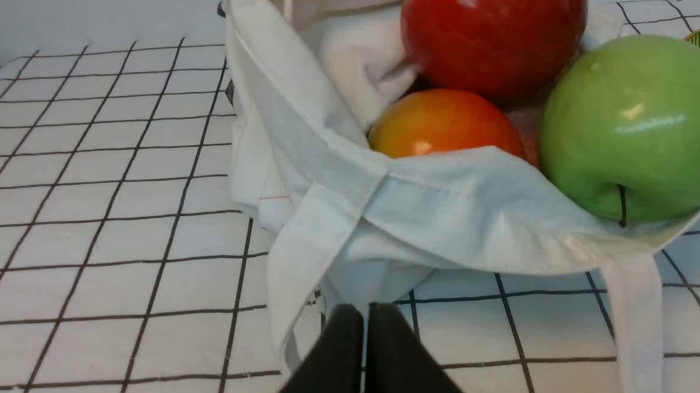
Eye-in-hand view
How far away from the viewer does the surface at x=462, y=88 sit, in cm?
It's 23.9 cm away.
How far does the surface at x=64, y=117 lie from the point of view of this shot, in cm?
The depth is 43.7 cm.
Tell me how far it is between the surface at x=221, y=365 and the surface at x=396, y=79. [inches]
That's roughly 6.3 in.
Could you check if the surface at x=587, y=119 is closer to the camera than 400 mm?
Yep.
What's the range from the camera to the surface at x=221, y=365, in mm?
261 mm, roughly.
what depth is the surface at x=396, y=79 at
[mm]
About 258 mm.
